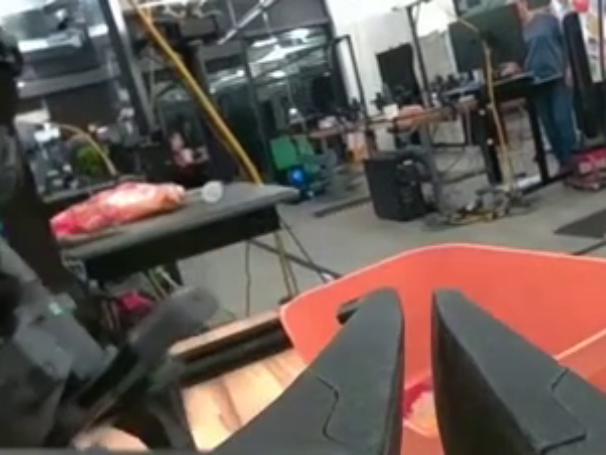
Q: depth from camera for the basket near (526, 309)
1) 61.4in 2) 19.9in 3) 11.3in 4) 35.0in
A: 2)
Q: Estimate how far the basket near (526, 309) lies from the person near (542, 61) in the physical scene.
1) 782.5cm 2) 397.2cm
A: 2)
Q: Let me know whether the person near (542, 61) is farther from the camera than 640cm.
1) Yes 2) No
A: 2)
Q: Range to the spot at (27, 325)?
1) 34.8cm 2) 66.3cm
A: 1)
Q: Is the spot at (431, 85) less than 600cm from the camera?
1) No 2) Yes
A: 2)
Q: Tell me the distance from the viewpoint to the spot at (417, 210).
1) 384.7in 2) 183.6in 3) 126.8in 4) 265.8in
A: 2)
